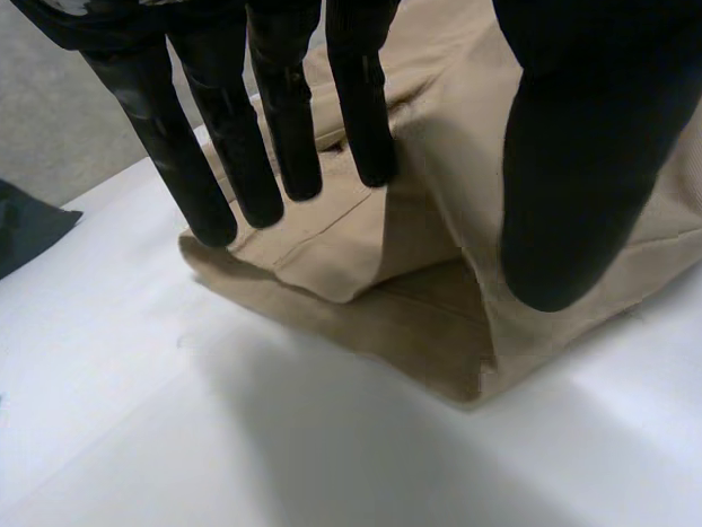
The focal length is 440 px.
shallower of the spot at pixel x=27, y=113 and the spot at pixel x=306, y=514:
The spot at pixel x=306, y=514
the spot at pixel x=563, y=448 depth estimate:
13.3 cm
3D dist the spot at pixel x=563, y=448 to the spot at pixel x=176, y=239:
29.7 cm
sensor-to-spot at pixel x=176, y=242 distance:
33.7 cm
